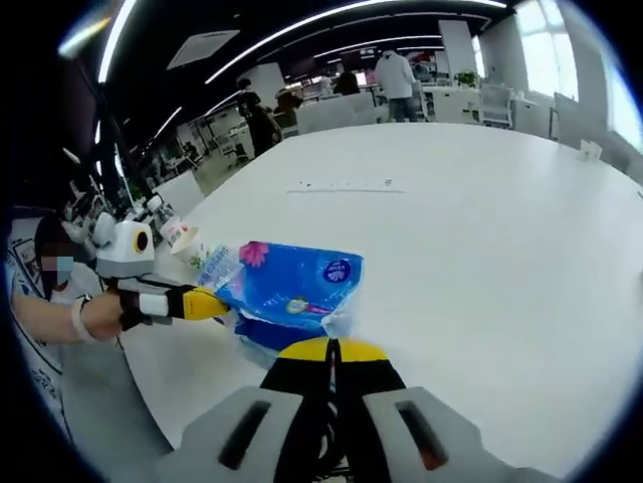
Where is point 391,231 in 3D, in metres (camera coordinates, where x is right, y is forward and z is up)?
(0.091, 0.313, 0.020)

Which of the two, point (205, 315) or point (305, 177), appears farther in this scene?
point (305, 177)

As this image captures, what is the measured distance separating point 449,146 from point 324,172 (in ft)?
1.242

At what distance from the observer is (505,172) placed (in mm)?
348

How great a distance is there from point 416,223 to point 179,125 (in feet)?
18.678

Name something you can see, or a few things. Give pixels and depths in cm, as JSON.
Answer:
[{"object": "cup", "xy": [190, 248], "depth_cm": 31.3}, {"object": "pack", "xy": [291, 293], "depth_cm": 16.3}]

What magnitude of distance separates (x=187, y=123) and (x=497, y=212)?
5.765m

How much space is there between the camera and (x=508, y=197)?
0.290 meters

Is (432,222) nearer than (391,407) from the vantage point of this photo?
No

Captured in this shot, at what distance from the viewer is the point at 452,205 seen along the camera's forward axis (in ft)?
1.040

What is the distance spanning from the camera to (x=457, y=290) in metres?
0.212

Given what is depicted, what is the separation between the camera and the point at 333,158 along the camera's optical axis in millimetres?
611

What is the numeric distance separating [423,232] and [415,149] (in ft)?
1.187

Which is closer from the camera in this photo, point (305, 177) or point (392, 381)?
point (392, 381)

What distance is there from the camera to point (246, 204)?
0.539 m

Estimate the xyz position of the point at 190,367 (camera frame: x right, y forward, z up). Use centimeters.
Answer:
(-20.3, 21.7, -17.7)

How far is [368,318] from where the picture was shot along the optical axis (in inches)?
8.79

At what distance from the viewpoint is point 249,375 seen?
7.91 inches
